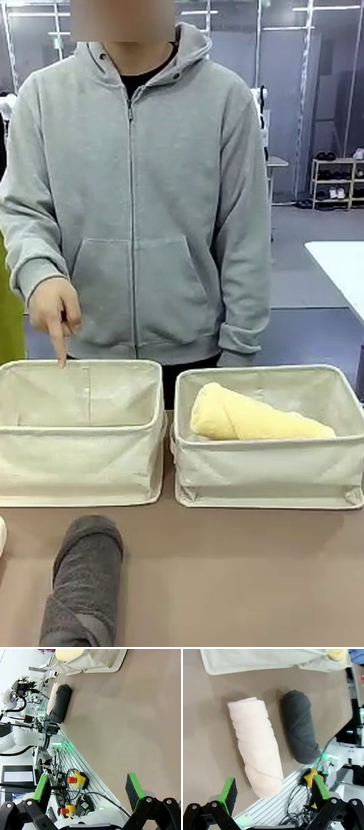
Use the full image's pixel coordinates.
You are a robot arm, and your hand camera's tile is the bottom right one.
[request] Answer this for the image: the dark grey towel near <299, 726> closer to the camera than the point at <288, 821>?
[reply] Yes.
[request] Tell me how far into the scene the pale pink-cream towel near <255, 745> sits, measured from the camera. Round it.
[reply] 25 cm.
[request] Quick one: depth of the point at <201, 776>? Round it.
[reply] 24 cm.
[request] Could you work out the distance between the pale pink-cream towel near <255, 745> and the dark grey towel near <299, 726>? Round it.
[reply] 15 cm.
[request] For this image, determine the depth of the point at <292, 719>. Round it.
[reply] 34 cm.
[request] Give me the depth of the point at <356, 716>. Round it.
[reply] 155 cm.
